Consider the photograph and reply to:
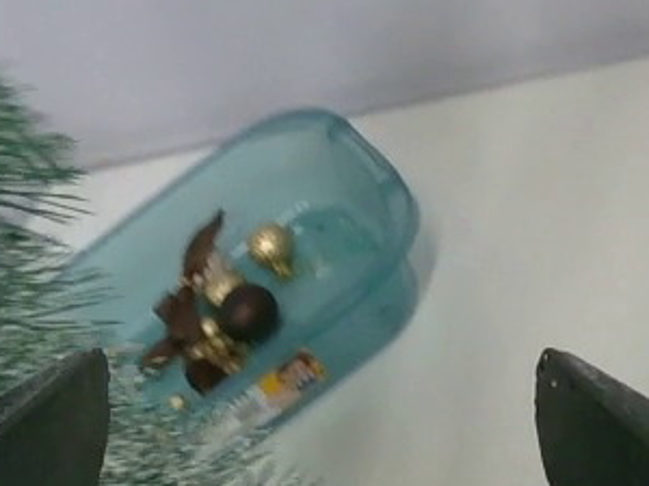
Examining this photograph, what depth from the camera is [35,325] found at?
20.9cm

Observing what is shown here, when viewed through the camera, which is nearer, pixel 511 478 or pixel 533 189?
pixel 511 478

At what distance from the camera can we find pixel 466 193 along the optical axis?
2.174ft

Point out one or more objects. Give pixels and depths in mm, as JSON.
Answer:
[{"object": "small gold bauble", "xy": [269, 251], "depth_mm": 690}, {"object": "tub", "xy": [362, 217], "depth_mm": 696}, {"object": "brown star ornament", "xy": [182, 318], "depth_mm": 676}, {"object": "dark bauble", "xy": [249, 314], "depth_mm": 636}]

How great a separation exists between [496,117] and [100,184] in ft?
1.59

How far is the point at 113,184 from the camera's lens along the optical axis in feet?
3.15

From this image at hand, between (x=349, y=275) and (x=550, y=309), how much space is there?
0.17m

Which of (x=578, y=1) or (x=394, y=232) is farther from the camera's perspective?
(x=578, y=1)

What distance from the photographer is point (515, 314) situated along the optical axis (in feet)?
1.84

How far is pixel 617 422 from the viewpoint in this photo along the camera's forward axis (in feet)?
0.35

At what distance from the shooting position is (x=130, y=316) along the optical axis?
2.431 feet

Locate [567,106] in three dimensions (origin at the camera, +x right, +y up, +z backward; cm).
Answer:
(19.2, 10.7, -66.9)

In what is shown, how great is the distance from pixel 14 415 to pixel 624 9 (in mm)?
651

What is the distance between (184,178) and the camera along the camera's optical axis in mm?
713

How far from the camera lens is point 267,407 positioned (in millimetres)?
568

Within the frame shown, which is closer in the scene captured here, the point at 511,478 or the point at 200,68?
the point at 511,478

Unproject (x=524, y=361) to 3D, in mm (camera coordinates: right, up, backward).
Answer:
(127, -76, -534)

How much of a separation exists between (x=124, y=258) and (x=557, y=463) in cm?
62.3
